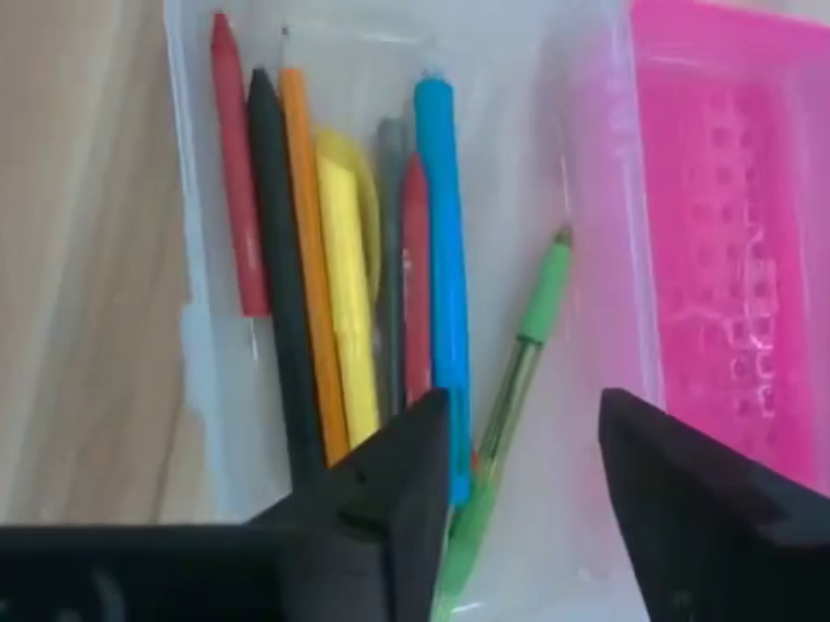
How far does the hand need to go straight ahead to be even with the green pen at pixel column 528, row 353?
Answer: About 78 mm.
How far laterally do the gripper fingers have to travel to be aligned with the green pen at pixel column 528, row 353?
Answer: 8 mm right.
